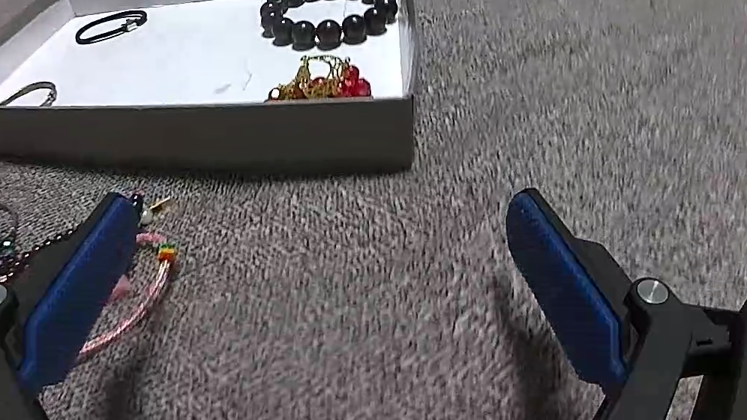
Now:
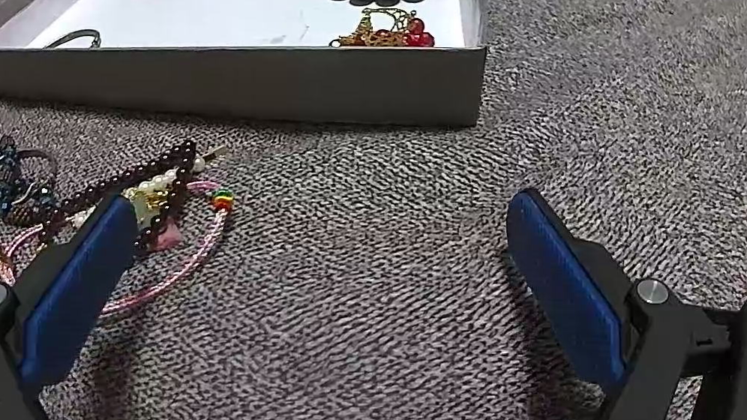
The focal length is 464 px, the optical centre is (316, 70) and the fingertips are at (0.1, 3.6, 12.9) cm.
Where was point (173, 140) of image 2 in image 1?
[123, 193]
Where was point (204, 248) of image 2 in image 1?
[150, 298]
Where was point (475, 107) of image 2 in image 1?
[410, 151]
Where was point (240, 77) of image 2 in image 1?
[181, 132]
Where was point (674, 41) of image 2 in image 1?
[618, 66]
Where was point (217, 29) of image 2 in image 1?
[165, 80]
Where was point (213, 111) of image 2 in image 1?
[160, 163]
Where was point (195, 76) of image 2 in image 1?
[140, 132]
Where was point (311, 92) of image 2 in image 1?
[251, 143]
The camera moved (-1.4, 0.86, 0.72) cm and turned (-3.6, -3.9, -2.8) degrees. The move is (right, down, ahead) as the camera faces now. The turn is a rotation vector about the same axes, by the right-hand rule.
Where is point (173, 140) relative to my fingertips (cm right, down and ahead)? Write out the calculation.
Match in image 1: (123, 193)
Lens distortion: too large to triangulate
Depth ≈ 18.7 cm
Right of the camera ≈ -6.0 cm
Down from the camera ≈ 2.9 cm
From the fingertips = (right, down, depth) − fingertips = (-6.0, 2.9, 18.7) − (0.1, 3.6, 12.9) = (-6.1, -0.7, 5.8) cm
Between the fingers? no
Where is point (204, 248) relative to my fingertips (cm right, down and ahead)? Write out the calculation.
Match in image 1: (150, 298)
Lens distortion: too large to triangulate
Depth ≈ 12.9 cm
Right of the camera ≈ -3.4 cm
Down from the camera ≈ 5.3 cm
From the fingertips = (right, down, depth) − fingertips = (-3.4, 5.3, 12.9) − (0.1, 3.6, 12.9) = (-3.5, 1.7, 0.0) cm
Between the fingers? maybe
